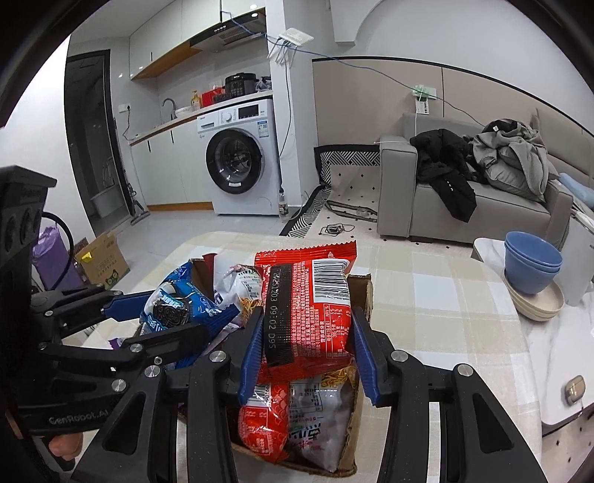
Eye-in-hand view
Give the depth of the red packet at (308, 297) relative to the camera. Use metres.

0.117 metres

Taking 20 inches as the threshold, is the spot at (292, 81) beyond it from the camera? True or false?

true

